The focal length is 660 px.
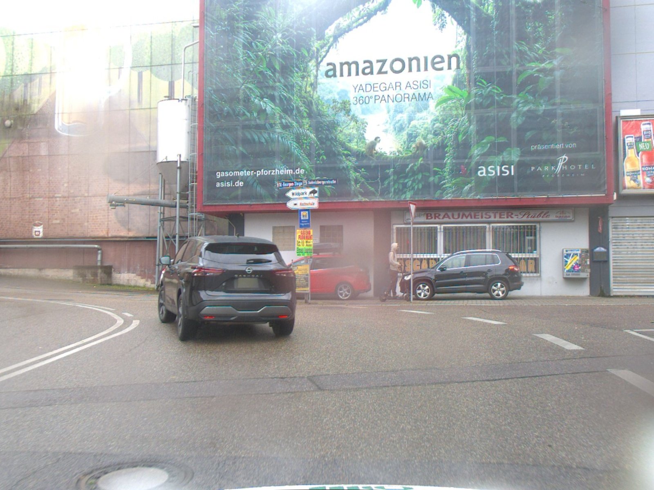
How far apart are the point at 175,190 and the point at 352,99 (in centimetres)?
1206

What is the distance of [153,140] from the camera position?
3704 centimetres

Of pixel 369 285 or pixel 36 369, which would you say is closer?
pixel 36 369

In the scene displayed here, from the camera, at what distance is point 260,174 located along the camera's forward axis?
2652 cm

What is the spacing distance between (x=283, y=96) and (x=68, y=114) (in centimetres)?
1764

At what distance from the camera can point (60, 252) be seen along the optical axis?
37562 mm

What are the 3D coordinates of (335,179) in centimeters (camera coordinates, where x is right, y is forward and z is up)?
(33, 2591, 247)

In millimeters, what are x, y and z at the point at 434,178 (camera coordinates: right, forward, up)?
(4080, 25057, 2406)

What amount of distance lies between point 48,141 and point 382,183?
22.5 meters

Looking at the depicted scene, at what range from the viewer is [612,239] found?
24713mm

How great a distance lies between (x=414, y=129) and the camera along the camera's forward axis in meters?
25.3

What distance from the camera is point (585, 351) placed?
905cm

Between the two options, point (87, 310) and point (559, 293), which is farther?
point (559, 293)

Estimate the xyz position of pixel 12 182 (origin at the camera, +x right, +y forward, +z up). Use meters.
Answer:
(-18.44, 38.72, 3.51)

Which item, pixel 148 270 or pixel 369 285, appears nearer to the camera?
pixel 369 285

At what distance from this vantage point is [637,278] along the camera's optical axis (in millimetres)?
24481

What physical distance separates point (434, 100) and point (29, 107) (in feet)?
83.6

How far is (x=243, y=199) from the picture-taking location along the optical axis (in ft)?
87.4

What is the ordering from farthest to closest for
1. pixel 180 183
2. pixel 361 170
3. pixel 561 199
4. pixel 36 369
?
pixel 180 183 → pixel 361 170 → pixel 561 199 → pixel 36 369

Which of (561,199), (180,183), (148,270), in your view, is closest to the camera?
(561,199)

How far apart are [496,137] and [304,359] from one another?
1802cm

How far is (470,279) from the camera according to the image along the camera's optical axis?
23.1m

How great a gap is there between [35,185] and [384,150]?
76.0ft
